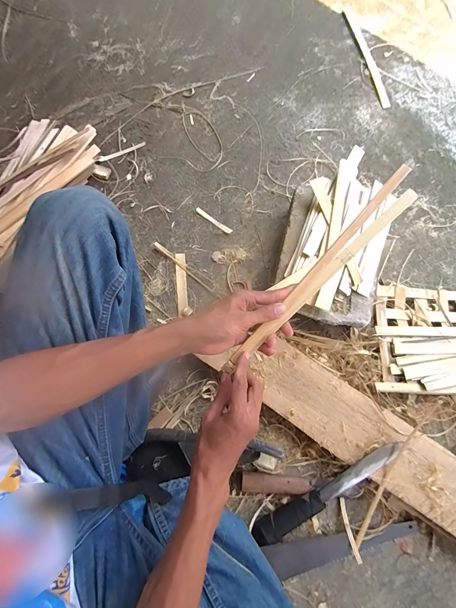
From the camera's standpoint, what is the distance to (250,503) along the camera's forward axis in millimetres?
614

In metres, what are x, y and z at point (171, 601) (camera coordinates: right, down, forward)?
(-0.056, 0.297, 0.311)

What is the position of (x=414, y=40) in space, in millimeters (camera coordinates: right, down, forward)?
(519, -736, 870)

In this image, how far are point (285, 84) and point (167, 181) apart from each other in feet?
1.371

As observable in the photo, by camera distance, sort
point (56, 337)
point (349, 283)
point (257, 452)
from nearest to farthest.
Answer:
point (56, 337) < point (257, 452) < point (349, 283)

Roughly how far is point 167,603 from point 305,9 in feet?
4.282

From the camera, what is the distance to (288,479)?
0.608 meters

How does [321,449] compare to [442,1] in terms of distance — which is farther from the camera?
[442,1]

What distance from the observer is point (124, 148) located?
31.32 inches

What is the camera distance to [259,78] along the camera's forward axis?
84.0 centimetres

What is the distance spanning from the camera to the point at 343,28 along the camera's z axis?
0.877 m

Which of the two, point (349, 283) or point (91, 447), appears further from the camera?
point (349, 283)

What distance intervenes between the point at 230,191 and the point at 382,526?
30.59 inches

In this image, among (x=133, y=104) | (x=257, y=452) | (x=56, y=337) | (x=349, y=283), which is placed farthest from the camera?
(x=133, y=104)

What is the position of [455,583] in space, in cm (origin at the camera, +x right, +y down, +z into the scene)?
(42.4, 52.2, 58.2)

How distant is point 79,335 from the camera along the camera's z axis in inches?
14.78

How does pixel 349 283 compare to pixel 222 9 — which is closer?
pixel 349 283

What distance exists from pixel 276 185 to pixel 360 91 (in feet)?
1.189

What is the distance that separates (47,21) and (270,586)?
1.397 meters

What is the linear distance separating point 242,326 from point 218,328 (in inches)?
1.36

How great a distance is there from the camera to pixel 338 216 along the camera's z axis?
60.7cm

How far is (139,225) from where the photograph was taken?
75.2 centimetres

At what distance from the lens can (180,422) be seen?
0.649 meters
